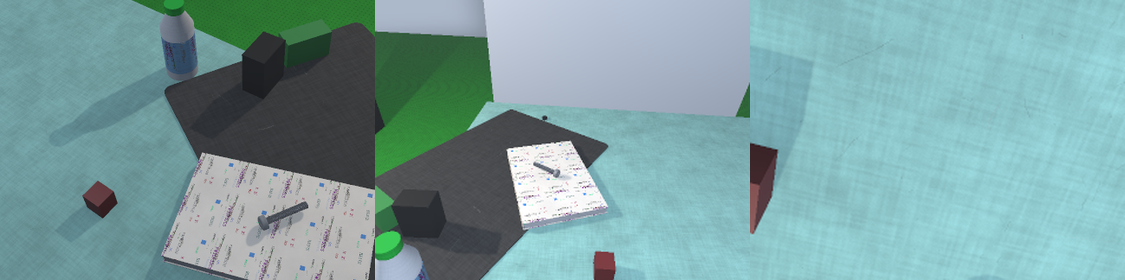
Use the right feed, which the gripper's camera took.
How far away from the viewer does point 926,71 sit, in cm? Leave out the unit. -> 32.0
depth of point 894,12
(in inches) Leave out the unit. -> 12.1
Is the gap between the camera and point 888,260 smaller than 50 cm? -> Yes
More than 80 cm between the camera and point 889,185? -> No
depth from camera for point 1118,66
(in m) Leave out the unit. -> 0.309
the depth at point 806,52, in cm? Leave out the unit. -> 32.1
